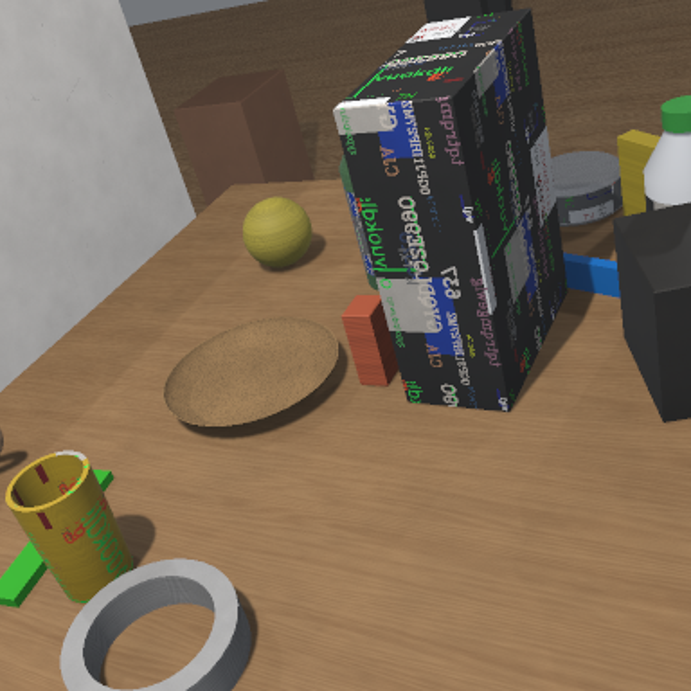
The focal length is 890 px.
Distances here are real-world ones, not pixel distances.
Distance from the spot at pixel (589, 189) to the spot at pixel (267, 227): 11.1 in
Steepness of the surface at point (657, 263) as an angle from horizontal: 0 degrees
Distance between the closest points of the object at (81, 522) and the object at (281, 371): 4.2 in
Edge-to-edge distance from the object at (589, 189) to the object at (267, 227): 7.7 in
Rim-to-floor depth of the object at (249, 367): 0.5 in
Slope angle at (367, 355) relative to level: 90 degrees
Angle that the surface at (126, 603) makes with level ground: 89 degrees
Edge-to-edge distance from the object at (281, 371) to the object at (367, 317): 0.7 in
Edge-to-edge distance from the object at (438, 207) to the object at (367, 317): 0.9 in
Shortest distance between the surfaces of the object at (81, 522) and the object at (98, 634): 0.7 in
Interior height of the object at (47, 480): 3.1 in
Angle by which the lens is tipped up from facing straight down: 58 degrees
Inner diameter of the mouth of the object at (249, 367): 5.5 in
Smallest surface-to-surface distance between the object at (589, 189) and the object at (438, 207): 4.0 in
